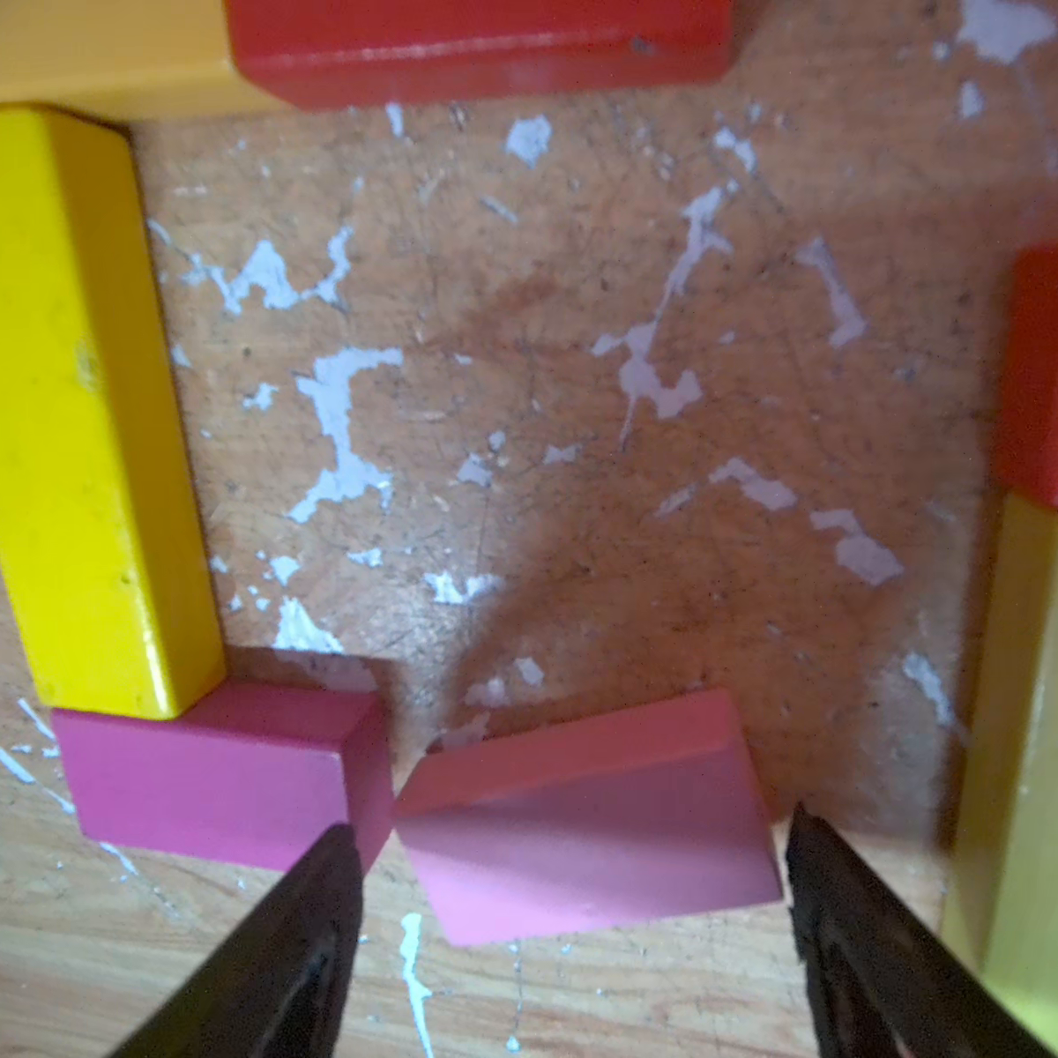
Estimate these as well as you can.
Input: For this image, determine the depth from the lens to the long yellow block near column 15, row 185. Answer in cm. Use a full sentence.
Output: The distance from the camera to the long yellow block near column 15, row 185 is 8.5 cm.
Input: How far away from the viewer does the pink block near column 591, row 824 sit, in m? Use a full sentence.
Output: The pink block near column 591, row 824 has a depth from the camera of 0.095 m.
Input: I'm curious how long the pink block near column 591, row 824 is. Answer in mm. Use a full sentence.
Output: Taking its longest dimension, the pink block near column 591, row 824 measures about 60 mm.
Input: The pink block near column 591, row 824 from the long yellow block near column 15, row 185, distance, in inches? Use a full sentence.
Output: The distance separating the pink block near column 591, row 824 and the long yellow block near column 15, row 185 is roughly 4.8 in.
